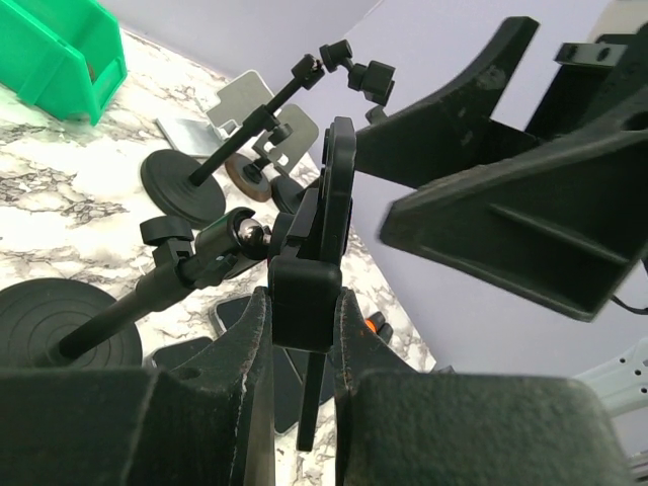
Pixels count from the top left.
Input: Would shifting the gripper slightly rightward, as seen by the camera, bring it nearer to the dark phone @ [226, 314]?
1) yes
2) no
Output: 2
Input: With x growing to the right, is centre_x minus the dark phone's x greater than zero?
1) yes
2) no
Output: 1
